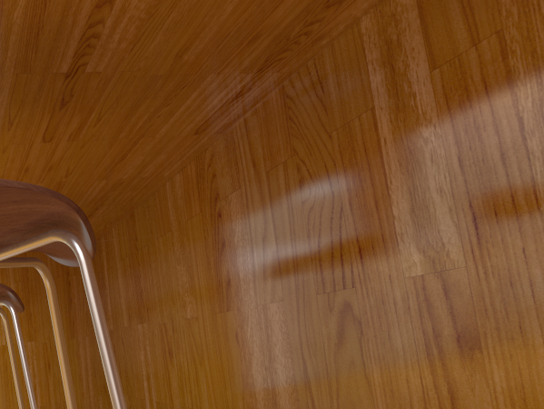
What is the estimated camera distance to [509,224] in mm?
713

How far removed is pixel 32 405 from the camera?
1.61m

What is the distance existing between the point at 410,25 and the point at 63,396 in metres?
1.99

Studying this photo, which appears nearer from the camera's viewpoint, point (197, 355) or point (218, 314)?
point (218, 314)

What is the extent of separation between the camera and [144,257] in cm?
203

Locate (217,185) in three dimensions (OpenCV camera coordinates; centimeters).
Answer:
(-10, -3, 145)

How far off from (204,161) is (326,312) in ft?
1.74

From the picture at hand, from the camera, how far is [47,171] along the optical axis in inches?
58.5

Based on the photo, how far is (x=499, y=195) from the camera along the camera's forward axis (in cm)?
72

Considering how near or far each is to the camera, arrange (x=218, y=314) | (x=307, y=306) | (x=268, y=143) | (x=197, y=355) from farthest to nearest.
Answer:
(x=197, y=355)
(x=218, y=314)
(x=268, y=143)
(x=307, y=306)

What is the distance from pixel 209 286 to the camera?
1.55 m

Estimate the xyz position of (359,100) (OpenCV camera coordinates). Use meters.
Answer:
(0.10, -0.12, 0.94)

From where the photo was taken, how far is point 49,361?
2493 millimetres

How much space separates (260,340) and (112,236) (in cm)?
119

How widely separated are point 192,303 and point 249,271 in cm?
37

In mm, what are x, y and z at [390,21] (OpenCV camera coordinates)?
(129, -198, 863)

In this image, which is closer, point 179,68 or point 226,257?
point 179,68

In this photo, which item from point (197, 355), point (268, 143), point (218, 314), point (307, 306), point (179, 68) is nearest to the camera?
point (179, 68)

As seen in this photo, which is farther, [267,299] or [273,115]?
[267,299]

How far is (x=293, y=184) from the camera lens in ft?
3.74

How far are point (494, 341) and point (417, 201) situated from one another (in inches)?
6.7

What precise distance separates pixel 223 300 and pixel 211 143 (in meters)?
0.29

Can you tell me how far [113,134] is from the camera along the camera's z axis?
1.29 meters
